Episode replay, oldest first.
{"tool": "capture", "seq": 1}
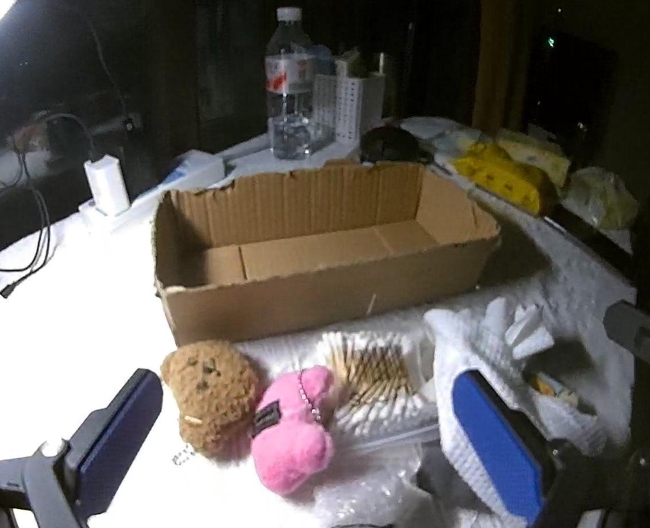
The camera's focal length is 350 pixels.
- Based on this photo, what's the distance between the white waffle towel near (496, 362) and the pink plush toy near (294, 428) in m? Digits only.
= 0.119
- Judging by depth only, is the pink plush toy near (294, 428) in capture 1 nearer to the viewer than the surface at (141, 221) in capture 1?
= yep
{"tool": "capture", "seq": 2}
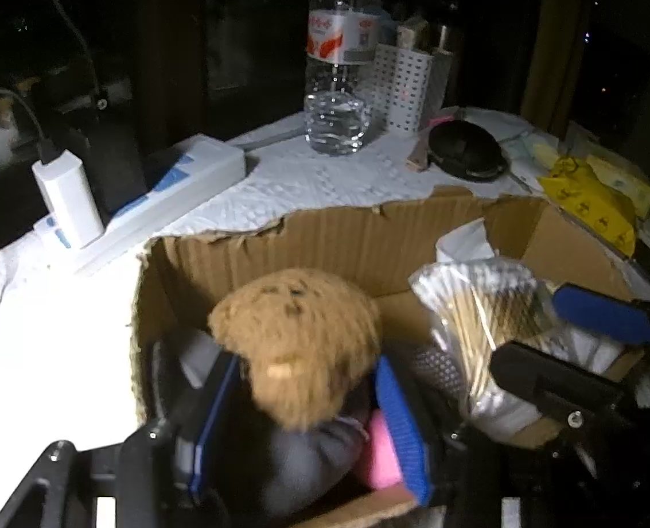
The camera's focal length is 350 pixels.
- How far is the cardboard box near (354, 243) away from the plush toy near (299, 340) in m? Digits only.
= 0.090
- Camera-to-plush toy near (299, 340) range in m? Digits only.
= 0.102
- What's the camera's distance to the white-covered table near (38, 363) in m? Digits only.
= 0.153
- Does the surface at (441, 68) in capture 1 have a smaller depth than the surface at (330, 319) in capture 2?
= nope
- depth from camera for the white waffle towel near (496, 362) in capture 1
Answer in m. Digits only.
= 0.180
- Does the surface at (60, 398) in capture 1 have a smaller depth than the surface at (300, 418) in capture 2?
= nope
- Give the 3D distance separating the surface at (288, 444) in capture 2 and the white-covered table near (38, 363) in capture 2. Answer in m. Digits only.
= 0.172
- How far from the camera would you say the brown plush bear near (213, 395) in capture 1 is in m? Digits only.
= 0.176
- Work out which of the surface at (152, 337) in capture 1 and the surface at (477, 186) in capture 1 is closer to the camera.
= surface at (152, 337) in capture 1
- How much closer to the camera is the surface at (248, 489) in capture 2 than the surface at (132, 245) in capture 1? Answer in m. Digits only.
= 0.241
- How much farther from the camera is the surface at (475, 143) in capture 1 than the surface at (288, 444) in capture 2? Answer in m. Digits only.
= 0.367
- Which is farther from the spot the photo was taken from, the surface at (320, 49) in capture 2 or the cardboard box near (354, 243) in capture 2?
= surface at (320, 49) in capture 2
